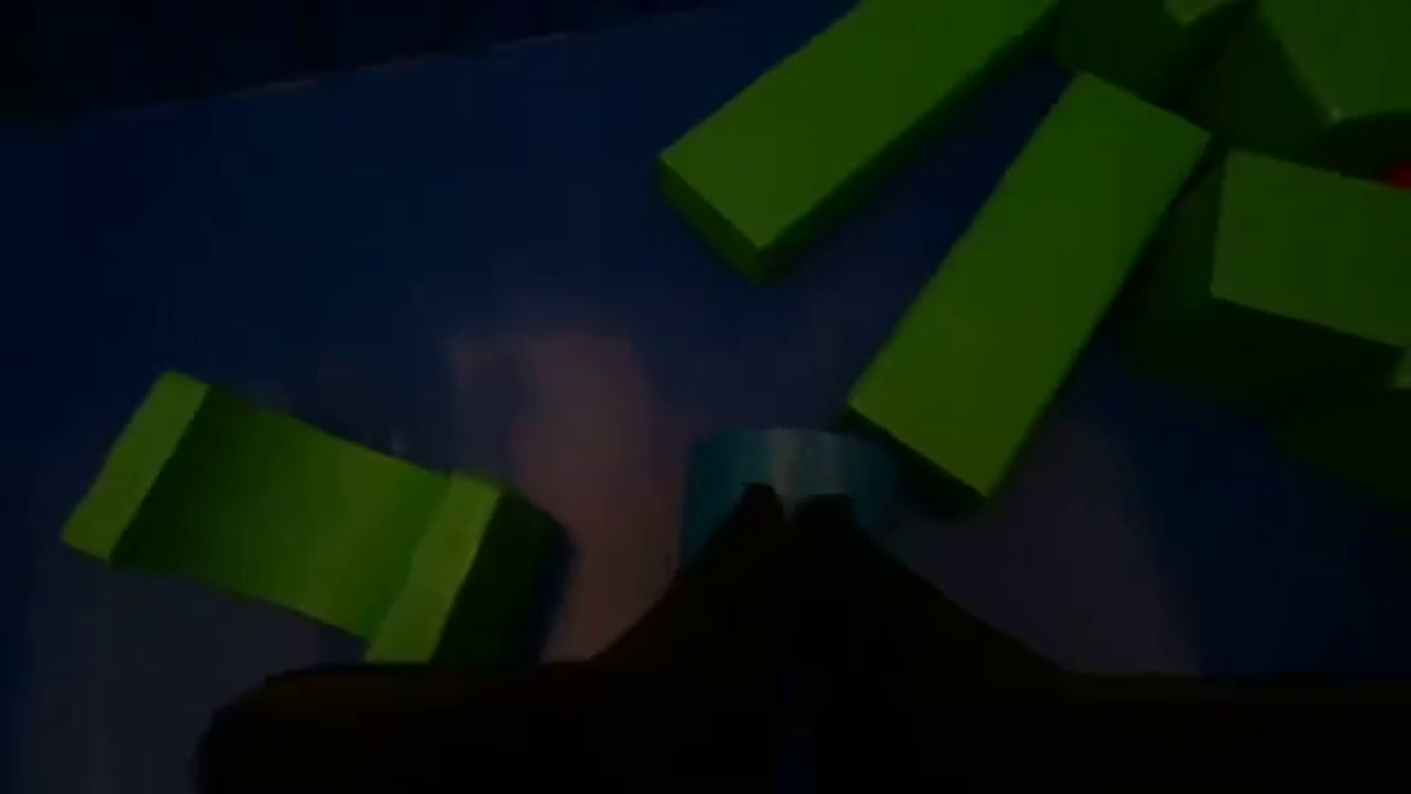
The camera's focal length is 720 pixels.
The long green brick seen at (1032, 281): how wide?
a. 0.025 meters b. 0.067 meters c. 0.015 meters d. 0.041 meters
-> a
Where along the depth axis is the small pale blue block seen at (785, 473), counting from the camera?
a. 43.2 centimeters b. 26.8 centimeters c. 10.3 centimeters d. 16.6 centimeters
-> c
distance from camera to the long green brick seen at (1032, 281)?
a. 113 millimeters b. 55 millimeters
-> a
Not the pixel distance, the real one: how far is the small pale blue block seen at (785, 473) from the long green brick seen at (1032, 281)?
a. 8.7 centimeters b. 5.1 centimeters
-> b
